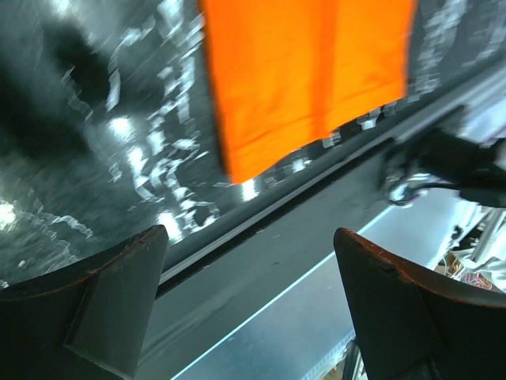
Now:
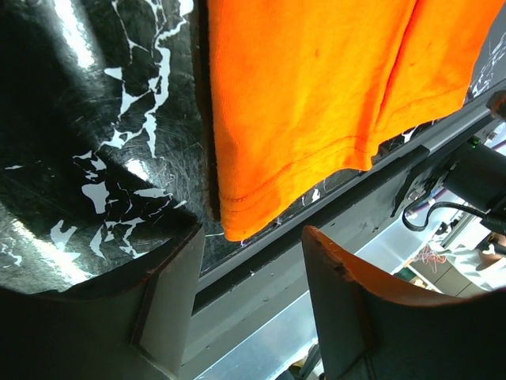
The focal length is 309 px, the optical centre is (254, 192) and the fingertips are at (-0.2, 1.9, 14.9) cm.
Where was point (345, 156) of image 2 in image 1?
[310, 131]
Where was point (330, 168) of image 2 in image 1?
[301, 138]
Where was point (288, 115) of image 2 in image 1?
[259, 98]
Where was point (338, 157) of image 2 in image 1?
[304, 130]
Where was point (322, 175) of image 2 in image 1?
[293, 144]
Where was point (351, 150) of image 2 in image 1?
[313, 127]
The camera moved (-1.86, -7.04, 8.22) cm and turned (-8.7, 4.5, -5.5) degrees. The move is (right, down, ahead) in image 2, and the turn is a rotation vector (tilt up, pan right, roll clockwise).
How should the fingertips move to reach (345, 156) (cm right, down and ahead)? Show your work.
Match in image 1: (310, 131)
Lens distortion: small
With the camera's turn undone = (310, 131) rotated by (8.7, -4.5, 5.5) degrees = (295, 86)
Shift in y = 86 - 156 = -70 px
Pixels from centre = 86 - 192 = -106 px
Depth = (focal length * move down - pixels from centre * move ahead) / shift = (309 * (-7.04) - (-106) * 8.22) / (-70) = (-2175.36 - (-871.32)) / (-70) = -1304.04 / (-70) = 18.6 cm
Right of the camera = (x - centre x) * depth / focal length = (345 - 254) * 18.6 / 309 = 5.5 cm
Down from the camera = (y - centre y) * depth / focal length = (156 - 192) * 18.6 / 309 = -2.2 cm
From the fingertips = (right, down, depth) - fingertips = (5.5, -2.2, 18.6) - (-0.2, 1.9, 14.9) = (5.7, -4.1, 3.7) cm
Is that point where the fingertips would close? no
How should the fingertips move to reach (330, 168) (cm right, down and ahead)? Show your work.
Match in image 1: (301, 138)
Lens distortion: small
With the camera's turn undone = (301, 138) rotated by (8.7, -4.5, 5.5) degrees = (285, 93)
Shift in y = 93 - 168 = -75 px
Pixels from centre = 93 - 192 = -99 px
Depth = (focal length * move down - pixels from centre * move ahead) / shift = (309 * (-7.04) - (-99) * 8.22) / (-75) = (-2175.36 - (-813.78)) / (-75) = -1361.58 / (-75) = 18.2 cm
Right of the camera = (x - centre x) * depth / focal length = (330 - 254) * 18.2 / 309 = 4.5 cm
Down from the camera = (y - centre y) * depth / focal length = (168 - 192) * 18.2 / 309 = -1.4 cm
From the fingertips = (right, down, depth) - fingertips = (4.5, -1.4, 18.2) - (-0.2, 1.9, 14.9) = (4.7, -3.3, 3.3) cm
Is that point where the fingertips would close? no
